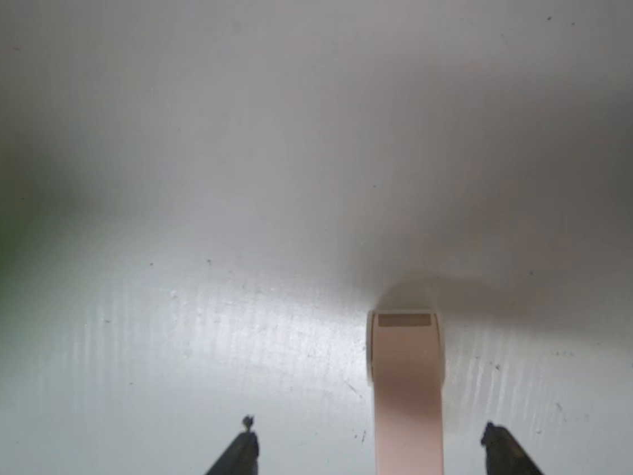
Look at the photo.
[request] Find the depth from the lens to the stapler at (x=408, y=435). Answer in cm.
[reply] 11.7
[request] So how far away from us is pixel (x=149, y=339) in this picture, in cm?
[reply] 17.3
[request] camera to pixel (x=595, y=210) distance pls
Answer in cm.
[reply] 13.0
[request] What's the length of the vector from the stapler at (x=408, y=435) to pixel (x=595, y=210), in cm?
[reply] 10.3
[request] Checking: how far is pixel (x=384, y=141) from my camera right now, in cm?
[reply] 14.1
